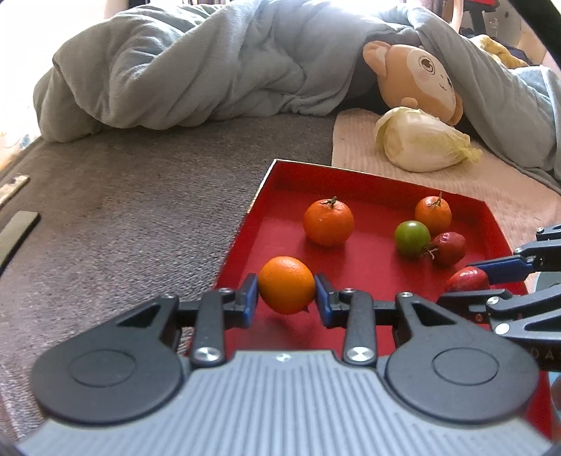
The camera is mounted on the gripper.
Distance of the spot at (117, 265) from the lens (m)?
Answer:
Roughly 0.189m.
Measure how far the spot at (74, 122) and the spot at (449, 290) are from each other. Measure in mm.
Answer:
Roughly 621mm.
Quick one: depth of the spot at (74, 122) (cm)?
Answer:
Roughly 37.0cm.
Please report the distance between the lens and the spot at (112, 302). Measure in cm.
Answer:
Roughly 16.2cm.
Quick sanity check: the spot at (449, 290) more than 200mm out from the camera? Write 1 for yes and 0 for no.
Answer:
0
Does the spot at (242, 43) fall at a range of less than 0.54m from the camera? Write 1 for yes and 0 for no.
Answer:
1
